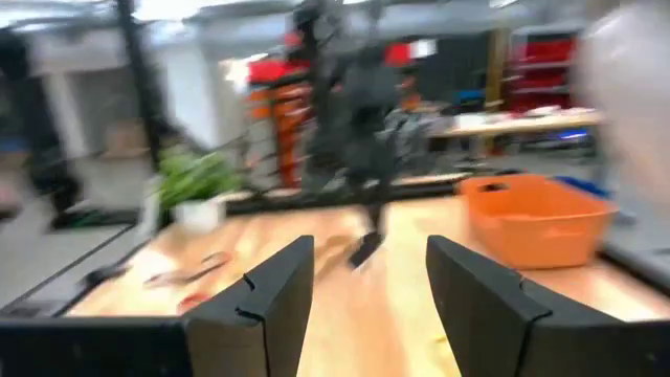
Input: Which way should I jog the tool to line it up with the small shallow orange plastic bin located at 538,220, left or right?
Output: right
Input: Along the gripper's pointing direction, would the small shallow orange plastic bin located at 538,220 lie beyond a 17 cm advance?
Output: yep
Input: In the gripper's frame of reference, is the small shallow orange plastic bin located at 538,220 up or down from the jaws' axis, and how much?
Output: 12.2 cm down
